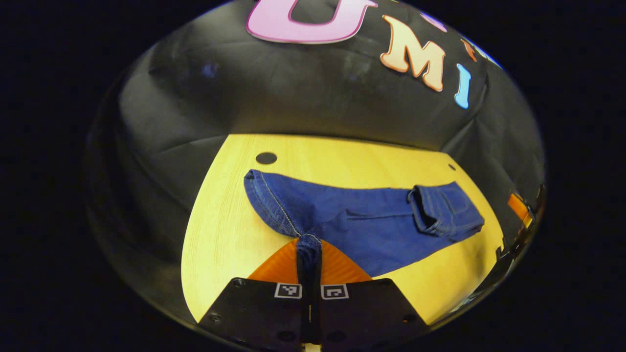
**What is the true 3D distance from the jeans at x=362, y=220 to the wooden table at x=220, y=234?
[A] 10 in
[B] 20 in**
A

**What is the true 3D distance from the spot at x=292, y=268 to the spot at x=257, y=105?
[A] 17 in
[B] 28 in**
A

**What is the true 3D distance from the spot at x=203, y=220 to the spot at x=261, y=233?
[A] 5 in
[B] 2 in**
A

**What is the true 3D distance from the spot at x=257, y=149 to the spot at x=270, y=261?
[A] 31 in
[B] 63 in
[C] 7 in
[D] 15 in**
D

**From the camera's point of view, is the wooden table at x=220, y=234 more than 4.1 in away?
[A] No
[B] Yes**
B

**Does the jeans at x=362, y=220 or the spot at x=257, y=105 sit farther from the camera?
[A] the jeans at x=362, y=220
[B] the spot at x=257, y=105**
B

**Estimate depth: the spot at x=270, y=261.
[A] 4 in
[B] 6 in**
A

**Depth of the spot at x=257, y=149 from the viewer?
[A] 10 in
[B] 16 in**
B

